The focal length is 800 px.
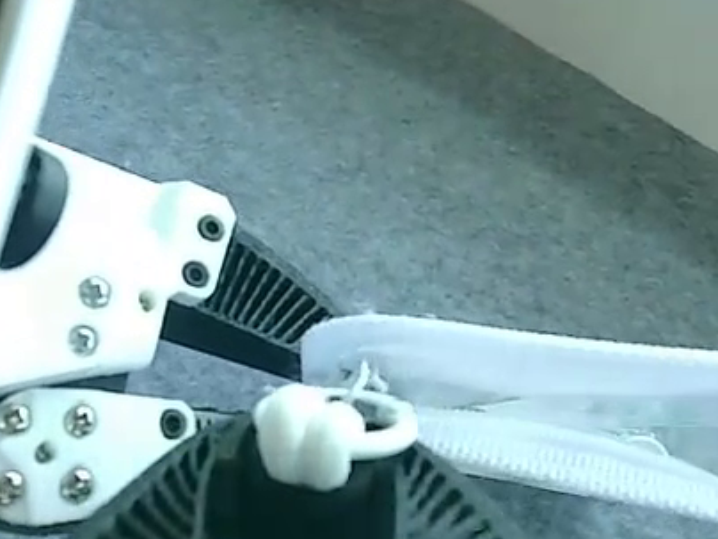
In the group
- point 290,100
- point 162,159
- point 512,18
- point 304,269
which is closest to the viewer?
point 304,269

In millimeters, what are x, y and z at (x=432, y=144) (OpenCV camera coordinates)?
(46, -77, 500)

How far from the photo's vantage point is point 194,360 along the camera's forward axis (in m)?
0.359

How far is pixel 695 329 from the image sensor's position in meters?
0.408

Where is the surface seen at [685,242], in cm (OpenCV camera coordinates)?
(18.5, -1.5, 45.7)

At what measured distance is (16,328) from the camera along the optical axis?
0.427ft

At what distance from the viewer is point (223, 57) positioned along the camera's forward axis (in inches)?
21.48

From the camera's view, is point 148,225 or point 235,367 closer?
point 148,225

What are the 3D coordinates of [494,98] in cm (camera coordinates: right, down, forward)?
(9.2, -11.6, 54.6)

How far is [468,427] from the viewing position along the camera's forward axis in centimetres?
13.6

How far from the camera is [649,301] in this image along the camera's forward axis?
419mm

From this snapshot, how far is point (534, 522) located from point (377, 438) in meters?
0.230

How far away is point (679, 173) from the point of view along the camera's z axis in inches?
19.92

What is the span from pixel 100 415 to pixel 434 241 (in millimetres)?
310

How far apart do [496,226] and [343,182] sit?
0.091 meters

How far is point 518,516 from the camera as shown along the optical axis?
1.050ft

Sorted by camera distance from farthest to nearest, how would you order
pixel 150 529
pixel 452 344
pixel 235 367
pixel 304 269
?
pixel 304 269, pixel 235 367, pixel 452 344, pixel 150 529

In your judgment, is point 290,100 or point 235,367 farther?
point 290,100

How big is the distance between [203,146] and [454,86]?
0.602 ft

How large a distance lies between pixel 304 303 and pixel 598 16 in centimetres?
46.1

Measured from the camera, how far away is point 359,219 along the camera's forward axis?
17.35 inches

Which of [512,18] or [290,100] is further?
[512,18]

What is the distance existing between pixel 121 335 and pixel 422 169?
0.354 meters
